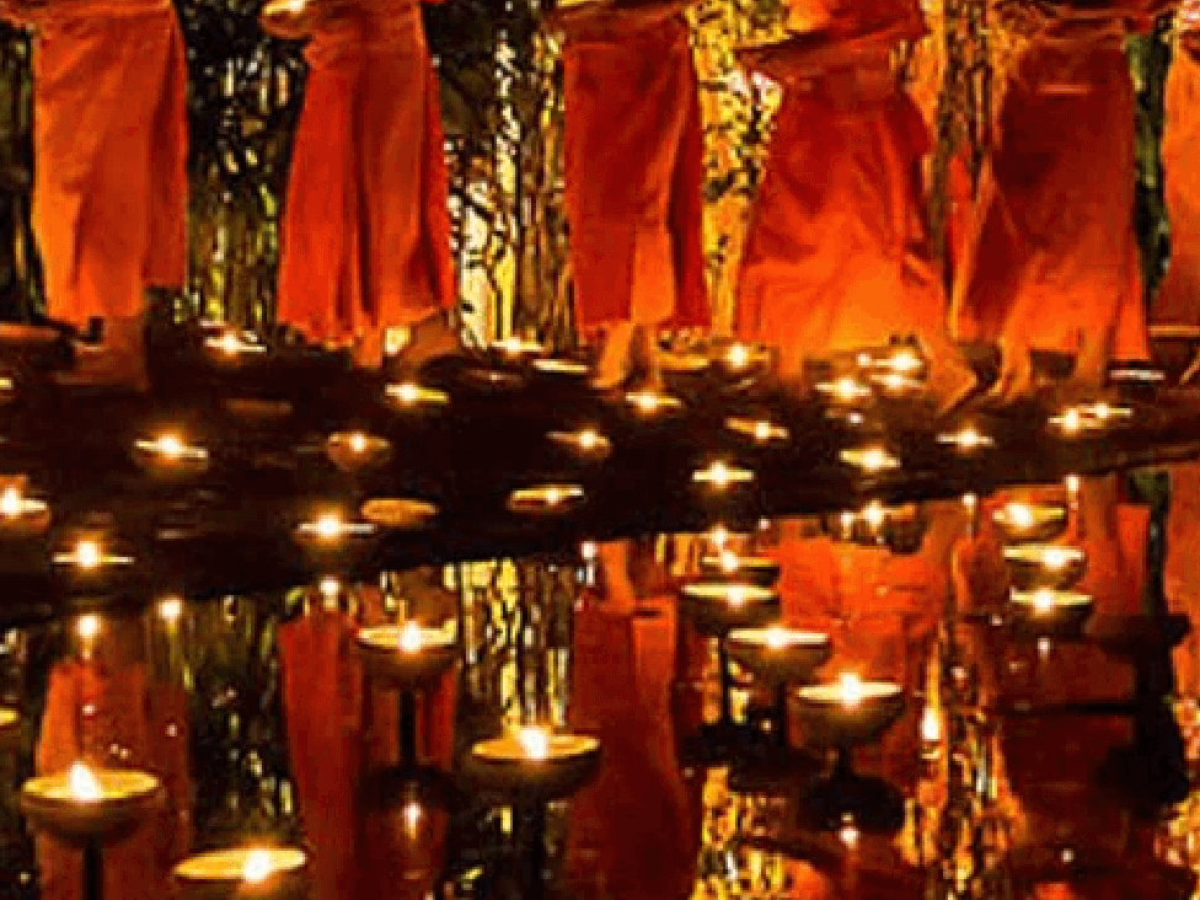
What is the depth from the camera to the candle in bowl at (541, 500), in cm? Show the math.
Edges: (506, 504), (584, 496)
Real size across the line of sight ≈ 17.1 cm
Apparent size = √((584 - 506)² + (504 - 496)²) = 78 px
Focal length ≈ 4410 px
Distance = focal length · real size / apparent size = 4410 · 17.1 / 78 = 966.8 cm
